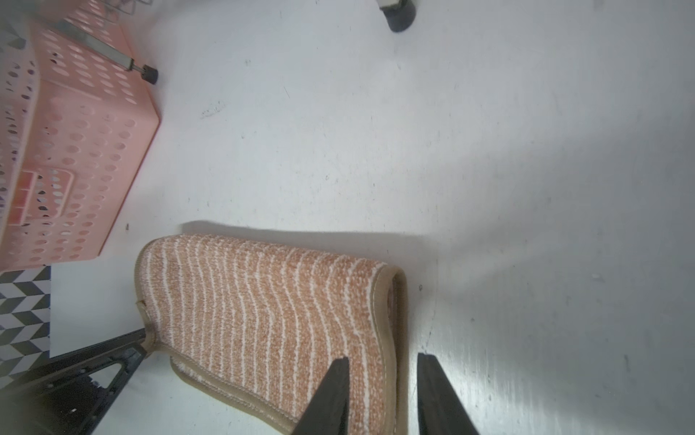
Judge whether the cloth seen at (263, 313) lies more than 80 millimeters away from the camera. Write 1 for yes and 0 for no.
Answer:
1
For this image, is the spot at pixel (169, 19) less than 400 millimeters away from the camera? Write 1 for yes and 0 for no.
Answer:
1
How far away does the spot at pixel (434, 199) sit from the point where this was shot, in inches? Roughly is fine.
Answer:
5 inches.
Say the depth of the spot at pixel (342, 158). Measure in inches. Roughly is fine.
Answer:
6 inches.
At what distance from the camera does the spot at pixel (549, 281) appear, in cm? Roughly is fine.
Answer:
11 centimeters.
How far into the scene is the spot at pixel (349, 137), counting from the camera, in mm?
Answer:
154 millimeters.
